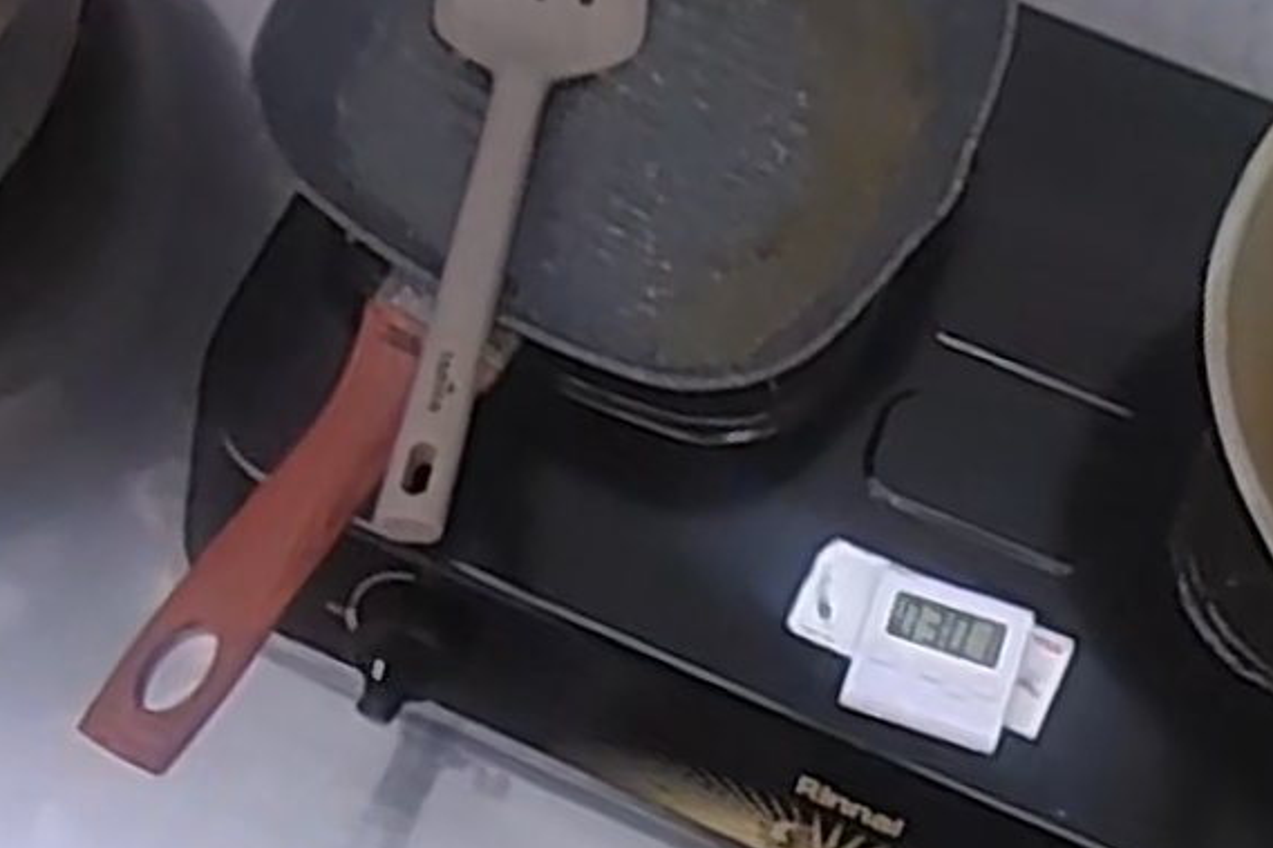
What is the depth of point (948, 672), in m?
0.587
